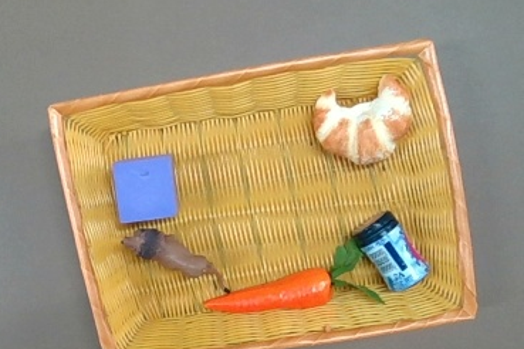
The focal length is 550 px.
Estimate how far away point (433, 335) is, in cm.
62.6
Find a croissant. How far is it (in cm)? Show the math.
Position in the image: (361, 132)
Edges: (317, 136), (410, 110)
Size in the image = sqrt((410 - 317)^2 + (136 - 110)^2) = 97 px
True size: about 9.6 cm
Distance = focal length * true size / size in the image = 550 * 9.6 / 97 = 54.4 cm
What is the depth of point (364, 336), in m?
0.627
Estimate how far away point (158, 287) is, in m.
0.633
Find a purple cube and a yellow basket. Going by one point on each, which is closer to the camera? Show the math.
Purple cube: pixel (142, 180), depth: about 56.1 cm
Yellow basket: pixel (269, 203), depth: about 62.3 cm
Comparison: 56.1 < 62.3
Answer: purple cube
